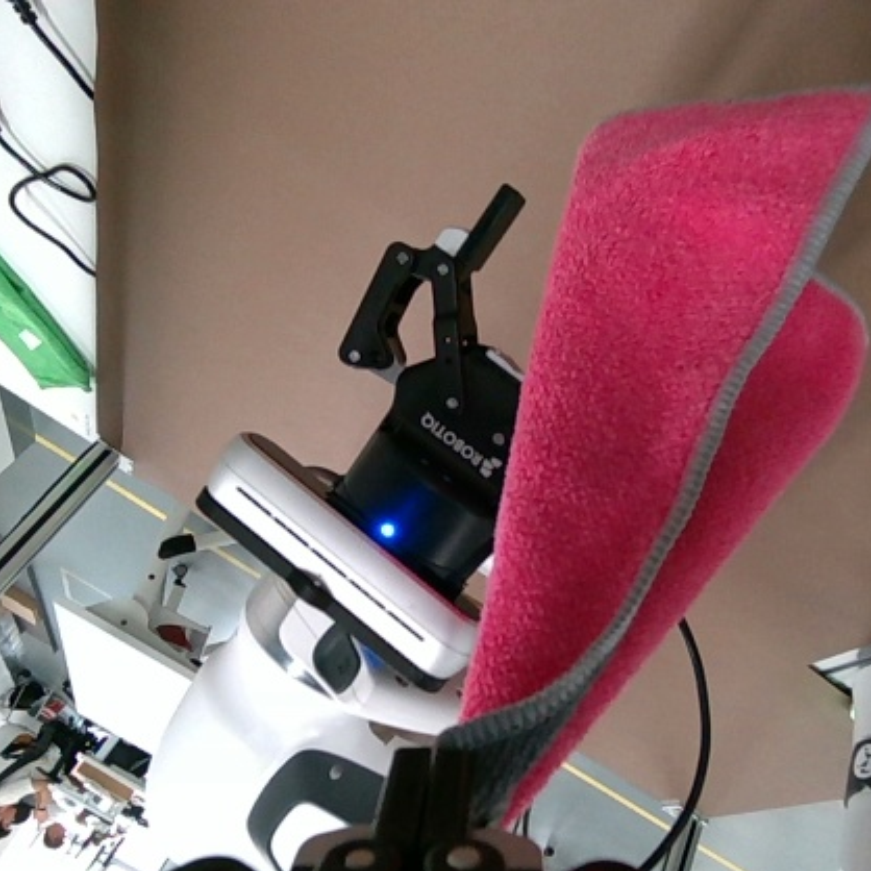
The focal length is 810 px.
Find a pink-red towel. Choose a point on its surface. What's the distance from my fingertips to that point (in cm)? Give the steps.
Where the fingertips would meet: pixel (437, 797), depth ~ 16.4 cm
Pink-red towel: pixel (697, 363), depth ~ 18.7 cm
Ahead = object depth - fingertip depth = 18.7 - 16.4 = 2.3 cm
Right of the fingertips ~ 5.9 cm
Down from the fingertips ~ -9.2 cm
Straight-line distance = sqrt(ahead**2 + right**2 + down**2) = sqrt(2.3**2 + 5.9**2 + (-9.2)**2) = 11.2 cm
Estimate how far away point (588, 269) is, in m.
0.200
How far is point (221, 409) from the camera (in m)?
1.096
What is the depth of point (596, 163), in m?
0.211
